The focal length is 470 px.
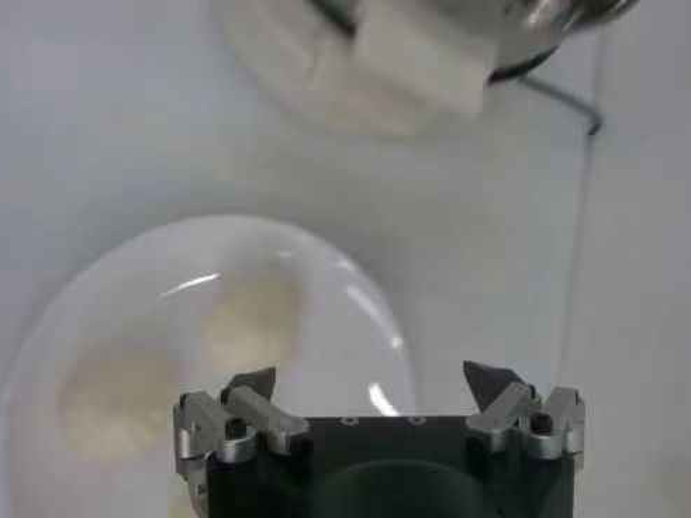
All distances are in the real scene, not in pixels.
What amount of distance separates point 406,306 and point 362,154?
5.98 inches

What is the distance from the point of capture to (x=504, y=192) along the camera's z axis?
50.5 centimetres

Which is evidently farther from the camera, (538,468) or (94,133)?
(94,133)

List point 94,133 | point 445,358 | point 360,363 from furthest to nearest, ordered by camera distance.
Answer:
point 445,358 → point 360,363 → point 94,133

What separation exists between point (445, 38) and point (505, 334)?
0.341 m

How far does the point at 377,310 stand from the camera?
41.4 cm

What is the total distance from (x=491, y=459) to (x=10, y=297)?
1.131 feet

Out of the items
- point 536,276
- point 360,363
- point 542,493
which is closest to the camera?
point 542,493

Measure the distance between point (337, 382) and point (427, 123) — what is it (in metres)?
0.270

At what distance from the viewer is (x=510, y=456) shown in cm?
14.7

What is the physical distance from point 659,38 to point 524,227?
0.266 metres

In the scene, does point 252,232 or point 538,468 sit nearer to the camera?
point 538,468

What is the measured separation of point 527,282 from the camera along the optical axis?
1.670ft

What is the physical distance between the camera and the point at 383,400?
420 millimetres

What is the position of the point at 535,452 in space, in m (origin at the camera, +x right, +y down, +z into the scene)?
(0.061, 0.062, 0.146)

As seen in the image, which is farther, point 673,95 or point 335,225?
point 673,95

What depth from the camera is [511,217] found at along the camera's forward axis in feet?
1.663

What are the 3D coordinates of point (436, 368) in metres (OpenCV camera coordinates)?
(0.091, 0.109, 0.460)

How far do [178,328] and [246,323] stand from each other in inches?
2.14

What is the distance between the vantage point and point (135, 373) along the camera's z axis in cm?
35.1

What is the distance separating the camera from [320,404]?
0.407 m

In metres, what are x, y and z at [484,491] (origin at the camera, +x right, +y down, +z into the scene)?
(0.039, 0.066, 0.129)

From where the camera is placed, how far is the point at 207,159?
1.279 ft
